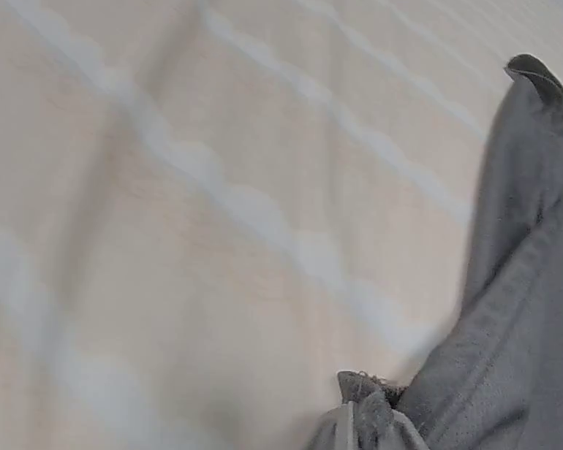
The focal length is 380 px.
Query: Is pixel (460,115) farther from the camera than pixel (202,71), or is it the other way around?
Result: pixel (460,115)
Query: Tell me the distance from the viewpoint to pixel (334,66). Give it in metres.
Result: ~0.199 metres
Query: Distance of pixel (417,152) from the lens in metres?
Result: ~0.180 metres
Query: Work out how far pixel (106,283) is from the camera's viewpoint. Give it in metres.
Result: ~0.112 metres
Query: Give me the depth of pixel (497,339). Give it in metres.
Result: ~0.121 metres
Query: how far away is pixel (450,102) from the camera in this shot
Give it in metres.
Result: ~0.215 metres
